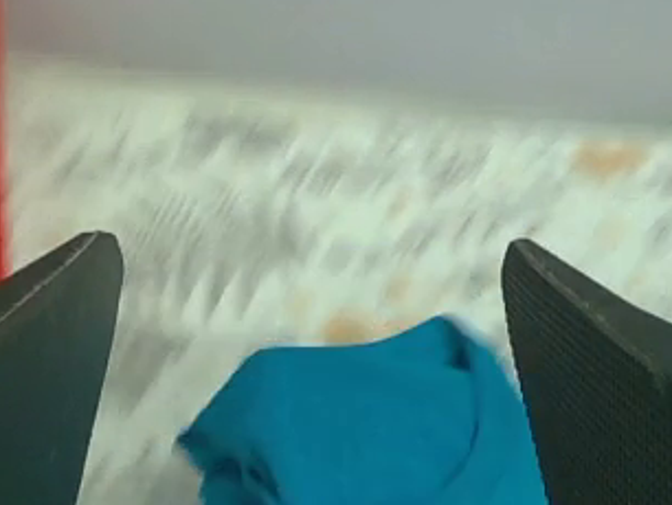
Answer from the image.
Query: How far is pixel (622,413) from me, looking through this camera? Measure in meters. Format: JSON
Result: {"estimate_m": 0.09}
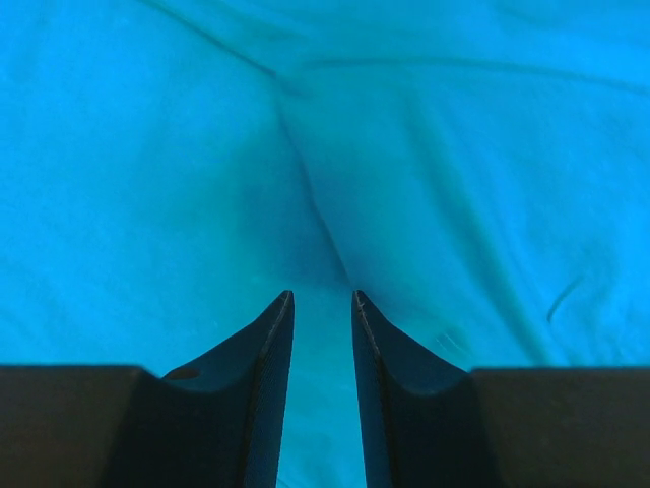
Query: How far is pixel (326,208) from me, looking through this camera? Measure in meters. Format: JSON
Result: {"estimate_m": 0.15}
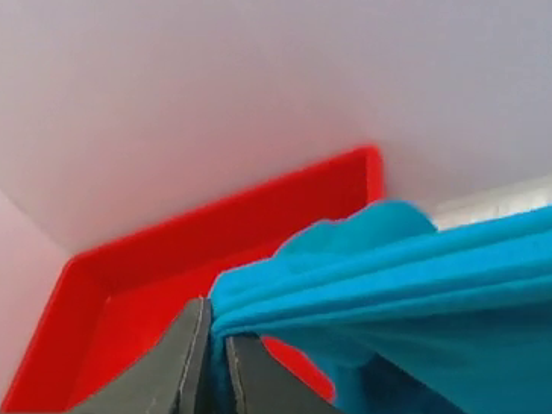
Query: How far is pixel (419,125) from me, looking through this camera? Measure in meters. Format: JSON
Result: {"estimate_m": 0.58}
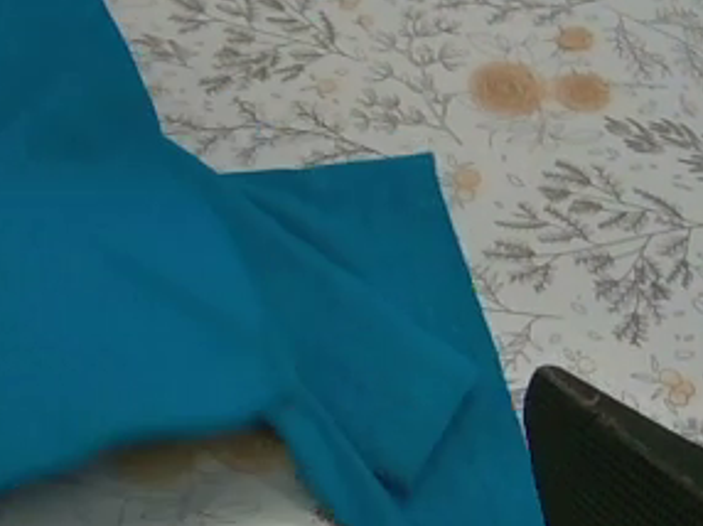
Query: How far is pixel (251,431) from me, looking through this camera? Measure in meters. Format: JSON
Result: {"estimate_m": 0.42}
